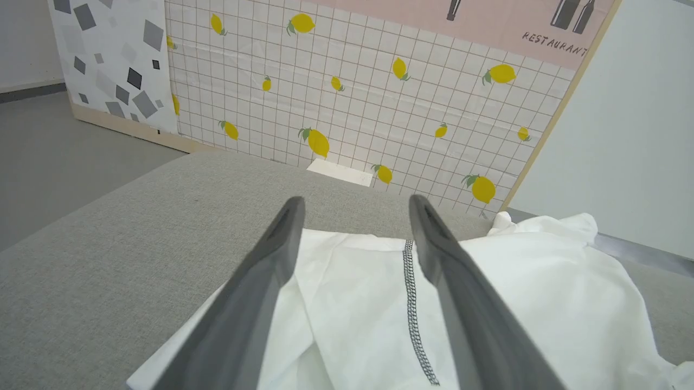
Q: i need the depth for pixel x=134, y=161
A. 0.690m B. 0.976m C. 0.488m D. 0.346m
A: B
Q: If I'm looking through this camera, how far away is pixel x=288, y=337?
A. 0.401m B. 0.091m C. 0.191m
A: C
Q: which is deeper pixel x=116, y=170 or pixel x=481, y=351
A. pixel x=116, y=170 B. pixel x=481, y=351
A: A
